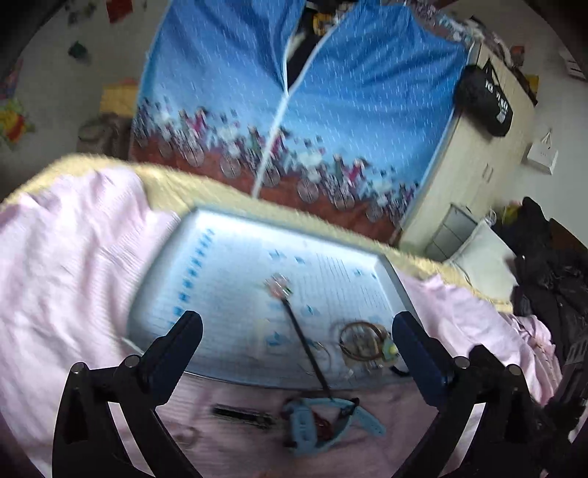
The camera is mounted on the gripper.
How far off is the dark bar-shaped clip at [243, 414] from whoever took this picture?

15.3 cm or so.

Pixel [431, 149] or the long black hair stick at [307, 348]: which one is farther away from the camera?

Pixel [431, 149] is deeper.

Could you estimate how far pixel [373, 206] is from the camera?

Looks like 104.4 cm.

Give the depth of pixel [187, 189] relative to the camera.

It's 40.8 cm away.

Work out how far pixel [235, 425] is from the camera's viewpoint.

It's 14.2 cm away.

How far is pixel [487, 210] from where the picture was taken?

Somewhere near 104.5 cm.

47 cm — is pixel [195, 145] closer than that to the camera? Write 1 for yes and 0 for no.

0

